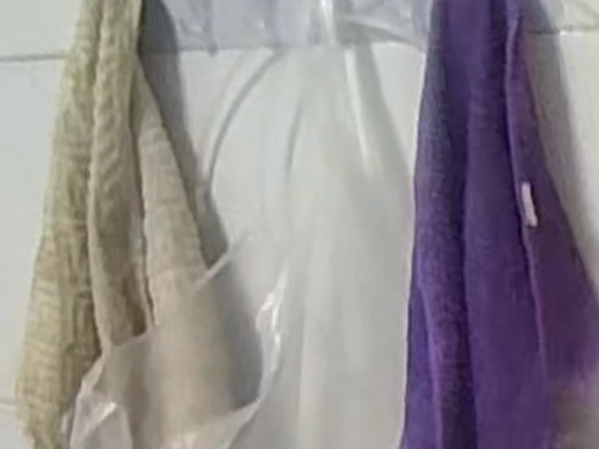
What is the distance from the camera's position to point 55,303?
78.8 cm

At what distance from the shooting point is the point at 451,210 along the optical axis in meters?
0.610

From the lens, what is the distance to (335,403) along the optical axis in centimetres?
76.4

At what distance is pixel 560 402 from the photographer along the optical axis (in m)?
0.622

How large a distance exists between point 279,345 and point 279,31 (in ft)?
0.644

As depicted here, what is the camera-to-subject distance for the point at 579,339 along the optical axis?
0.626m

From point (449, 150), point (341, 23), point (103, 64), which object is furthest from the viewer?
point (103, 64)

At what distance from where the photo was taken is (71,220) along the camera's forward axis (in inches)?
30.08

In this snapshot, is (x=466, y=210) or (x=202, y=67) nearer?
(x=466, y=210)

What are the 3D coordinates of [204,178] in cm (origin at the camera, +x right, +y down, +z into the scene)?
(-6.4, -3.1, 77.6)

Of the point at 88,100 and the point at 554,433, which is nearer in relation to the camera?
the point at 554,433

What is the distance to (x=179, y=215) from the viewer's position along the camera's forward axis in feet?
2.524

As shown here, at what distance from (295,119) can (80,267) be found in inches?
7.20

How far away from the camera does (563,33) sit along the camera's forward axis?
23.87 inches

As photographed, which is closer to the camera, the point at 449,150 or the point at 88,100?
the point at 449,150

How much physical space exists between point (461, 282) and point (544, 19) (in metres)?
0.146

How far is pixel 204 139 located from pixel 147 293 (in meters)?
0.111

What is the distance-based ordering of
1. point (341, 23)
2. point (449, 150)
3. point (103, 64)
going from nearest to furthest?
1. point (449, 150)
2. point (341, 23)
3. point (103, 64)

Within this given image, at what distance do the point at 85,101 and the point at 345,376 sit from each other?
0.248 m

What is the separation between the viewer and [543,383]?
61.1cm

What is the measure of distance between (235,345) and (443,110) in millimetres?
242

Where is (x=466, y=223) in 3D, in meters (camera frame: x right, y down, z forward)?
(0.089, -0.001, 0.609)

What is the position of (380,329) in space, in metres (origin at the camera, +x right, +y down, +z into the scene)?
(0.050, 0.065, 0.709)
